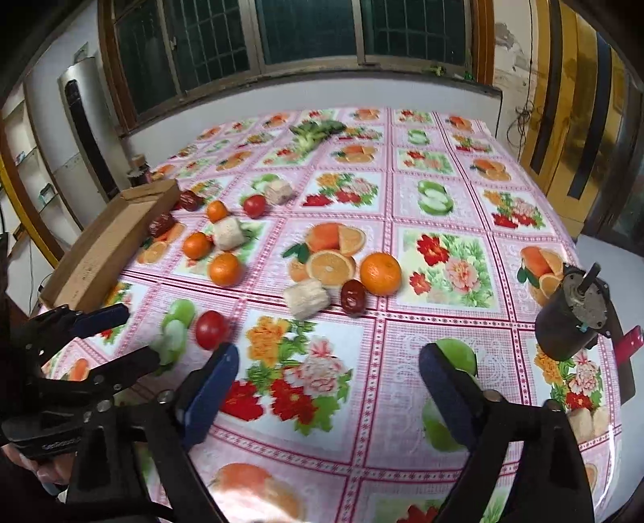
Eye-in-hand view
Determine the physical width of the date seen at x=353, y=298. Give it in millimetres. approximately 21 mm
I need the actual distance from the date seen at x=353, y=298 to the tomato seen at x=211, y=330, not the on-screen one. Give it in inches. approximately 4.5 in
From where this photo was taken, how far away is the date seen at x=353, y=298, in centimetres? approximately 19.1 cm
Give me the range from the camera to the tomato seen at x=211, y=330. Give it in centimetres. approximately 17.5 cm
